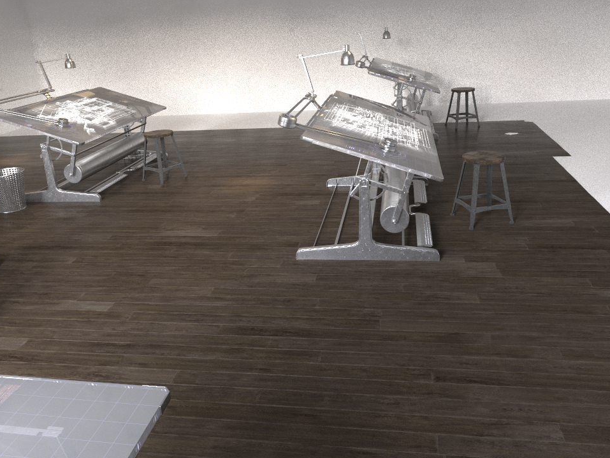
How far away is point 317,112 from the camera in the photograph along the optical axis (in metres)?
4.21

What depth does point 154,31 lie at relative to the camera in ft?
32.4

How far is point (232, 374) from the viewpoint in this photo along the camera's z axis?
109 inches

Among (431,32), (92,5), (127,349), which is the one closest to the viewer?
(127,349)

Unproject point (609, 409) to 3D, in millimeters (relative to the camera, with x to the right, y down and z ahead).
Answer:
(1259, 743, 2385)

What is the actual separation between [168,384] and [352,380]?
873 millimetres

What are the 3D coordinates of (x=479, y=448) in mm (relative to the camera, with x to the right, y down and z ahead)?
(673, 844, 2225)

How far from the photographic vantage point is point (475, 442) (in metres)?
2.26

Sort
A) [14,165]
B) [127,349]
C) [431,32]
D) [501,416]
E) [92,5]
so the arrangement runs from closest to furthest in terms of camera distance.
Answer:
[501,416], [127,349], [14,165], [431,32], [92,5]

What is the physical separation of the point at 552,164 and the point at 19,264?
5.03m

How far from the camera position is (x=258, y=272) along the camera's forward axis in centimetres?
382

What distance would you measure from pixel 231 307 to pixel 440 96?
7.24m

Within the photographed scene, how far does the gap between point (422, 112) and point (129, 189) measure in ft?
15.5

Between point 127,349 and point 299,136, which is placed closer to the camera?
point 127,349

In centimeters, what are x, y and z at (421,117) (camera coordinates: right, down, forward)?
(109, -104, 524)

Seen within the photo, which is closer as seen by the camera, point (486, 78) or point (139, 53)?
point (486, 78)

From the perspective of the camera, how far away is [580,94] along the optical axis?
916 cm

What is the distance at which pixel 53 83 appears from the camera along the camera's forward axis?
415 inches

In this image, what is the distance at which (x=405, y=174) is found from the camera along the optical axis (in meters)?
4.63

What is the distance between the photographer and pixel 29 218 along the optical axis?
520cm

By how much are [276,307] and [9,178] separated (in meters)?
3.37

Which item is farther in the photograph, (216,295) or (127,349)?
(216,295)

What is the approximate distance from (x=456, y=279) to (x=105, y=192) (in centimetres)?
387
